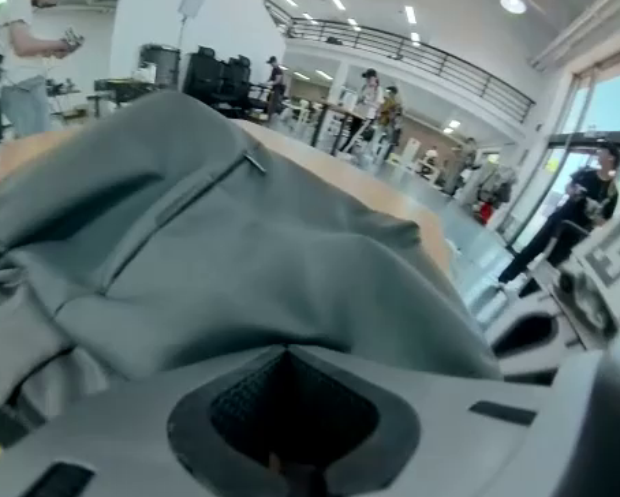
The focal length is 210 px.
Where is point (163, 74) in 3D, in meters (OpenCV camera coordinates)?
(-1.919, -2.398, 1.838)

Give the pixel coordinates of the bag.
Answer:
[231, 247]

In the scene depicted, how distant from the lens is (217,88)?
264.4 centimetres

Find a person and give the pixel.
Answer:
(18, 40)

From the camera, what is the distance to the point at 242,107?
2988 millimetres

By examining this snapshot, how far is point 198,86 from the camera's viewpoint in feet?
7.65

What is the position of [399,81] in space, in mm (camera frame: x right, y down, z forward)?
(2552, -4471, 4497)

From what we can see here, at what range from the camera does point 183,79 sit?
2263 millimetres

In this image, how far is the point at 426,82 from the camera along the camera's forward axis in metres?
4.14

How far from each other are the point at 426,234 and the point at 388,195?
199 mm

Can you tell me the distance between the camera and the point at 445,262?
1.537ft

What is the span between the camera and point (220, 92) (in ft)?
9.01

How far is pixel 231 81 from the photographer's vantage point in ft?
8.71
